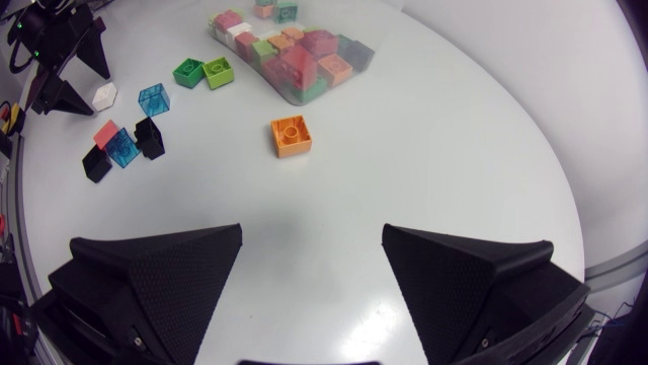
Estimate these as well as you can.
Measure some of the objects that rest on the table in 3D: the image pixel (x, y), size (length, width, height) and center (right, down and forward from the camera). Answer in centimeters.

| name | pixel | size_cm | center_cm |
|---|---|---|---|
| black toy brick | [149, 140] | [3.4, 2.5, 3.2] | [-17.9, -4.1, 18.7] |

